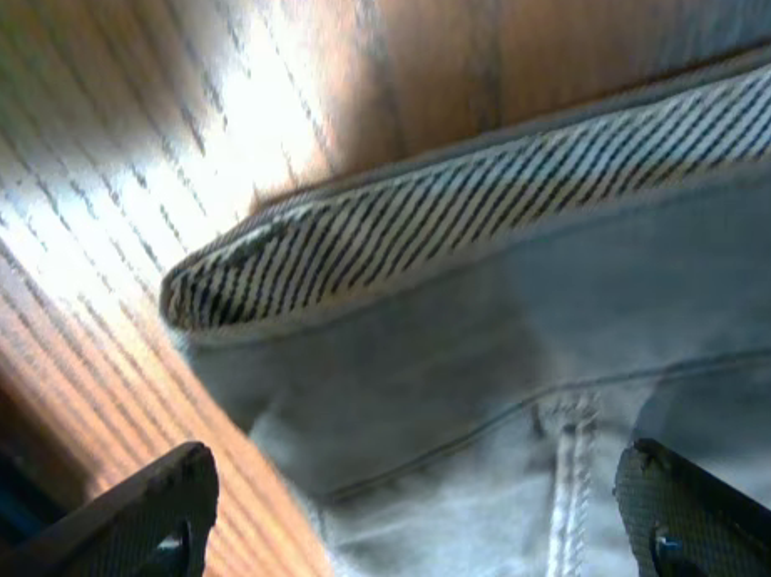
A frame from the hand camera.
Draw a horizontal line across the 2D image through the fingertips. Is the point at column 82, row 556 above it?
no
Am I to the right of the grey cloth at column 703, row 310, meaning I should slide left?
no
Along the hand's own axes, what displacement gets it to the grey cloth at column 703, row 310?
right: 4.8 cm, up: 2.8 cm, forward: 0.7 cm
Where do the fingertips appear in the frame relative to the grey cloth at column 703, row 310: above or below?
below
